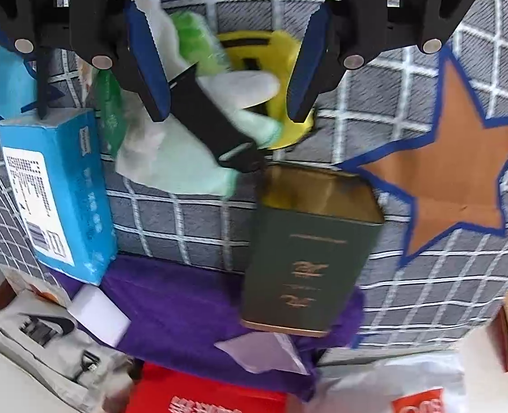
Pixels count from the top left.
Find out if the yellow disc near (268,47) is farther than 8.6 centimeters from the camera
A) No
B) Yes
B
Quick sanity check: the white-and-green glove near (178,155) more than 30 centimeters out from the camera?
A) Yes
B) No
B
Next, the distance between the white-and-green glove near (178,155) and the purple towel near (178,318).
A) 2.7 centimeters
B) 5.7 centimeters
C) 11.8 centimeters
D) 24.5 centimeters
D
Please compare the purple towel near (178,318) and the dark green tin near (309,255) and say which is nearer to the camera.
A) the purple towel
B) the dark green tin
B
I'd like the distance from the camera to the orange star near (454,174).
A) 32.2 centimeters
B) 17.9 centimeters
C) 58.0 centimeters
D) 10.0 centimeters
B
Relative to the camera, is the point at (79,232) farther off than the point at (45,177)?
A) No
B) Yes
B
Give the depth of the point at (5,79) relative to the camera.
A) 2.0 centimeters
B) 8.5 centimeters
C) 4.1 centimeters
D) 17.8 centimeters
D
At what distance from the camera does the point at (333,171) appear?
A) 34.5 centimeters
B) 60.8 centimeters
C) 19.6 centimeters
C
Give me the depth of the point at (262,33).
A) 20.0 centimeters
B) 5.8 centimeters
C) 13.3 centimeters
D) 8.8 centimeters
C
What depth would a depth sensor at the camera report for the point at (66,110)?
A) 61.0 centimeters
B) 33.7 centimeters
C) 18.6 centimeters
C
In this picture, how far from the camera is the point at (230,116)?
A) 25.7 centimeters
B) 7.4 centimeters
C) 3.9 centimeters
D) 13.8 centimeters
D
